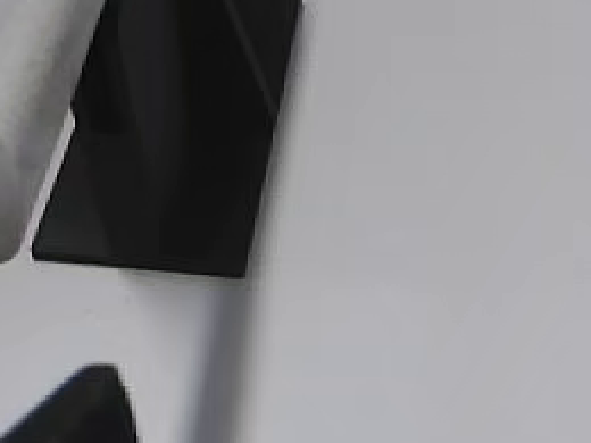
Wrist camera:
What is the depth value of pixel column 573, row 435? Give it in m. 0.376
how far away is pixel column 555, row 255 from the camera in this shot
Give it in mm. 422
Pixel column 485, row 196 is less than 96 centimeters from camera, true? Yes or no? yes
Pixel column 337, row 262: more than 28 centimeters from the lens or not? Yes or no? yes
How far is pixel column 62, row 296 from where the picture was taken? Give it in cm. 41.7
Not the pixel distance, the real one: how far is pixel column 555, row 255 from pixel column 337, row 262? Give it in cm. 8.4
